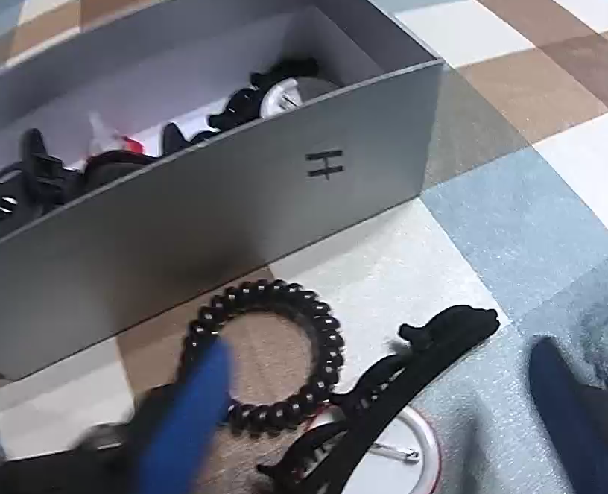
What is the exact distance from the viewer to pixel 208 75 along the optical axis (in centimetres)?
19.8

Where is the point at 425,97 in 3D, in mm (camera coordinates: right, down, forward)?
(37, -46, 132)

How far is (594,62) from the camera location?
0.217m

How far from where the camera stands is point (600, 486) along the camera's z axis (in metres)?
0.059

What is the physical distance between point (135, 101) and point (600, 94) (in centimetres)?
23.8

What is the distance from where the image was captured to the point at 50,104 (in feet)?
0.559

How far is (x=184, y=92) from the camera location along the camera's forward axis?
7.86 inches

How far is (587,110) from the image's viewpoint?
0.642 feet

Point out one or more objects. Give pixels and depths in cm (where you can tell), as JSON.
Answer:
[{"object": "open grey box", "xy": [199, 209], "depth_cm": 12.7}, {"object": "black hair clip", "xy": [378, 403], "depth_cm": 11.8}, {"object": "black coil hair tie", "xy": [266, 351]}, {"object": "worktop", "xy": [564, 75], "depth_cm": 21.2}, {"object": "round white badge", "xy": [393, 477], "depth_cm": 12.1}]

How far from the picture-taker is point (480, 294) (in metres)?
0.151

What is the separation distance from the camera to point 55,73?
161 millimetres

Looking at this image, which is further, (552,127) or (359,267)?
(552,127)

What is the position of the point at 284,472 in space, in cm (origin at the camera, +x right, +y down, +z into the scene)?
(-0.7, 6.0, 11.3)

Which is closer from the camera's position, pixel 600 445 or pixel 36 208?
pixel 600 445

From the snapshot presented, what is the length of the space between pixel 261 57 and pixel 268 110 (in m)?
0.034

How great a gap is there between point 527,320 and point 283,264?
0.089m

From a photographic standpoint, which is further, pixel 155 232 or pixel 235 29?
pixel 235 29

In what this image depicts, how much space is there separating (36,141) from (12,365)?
85 millimetres
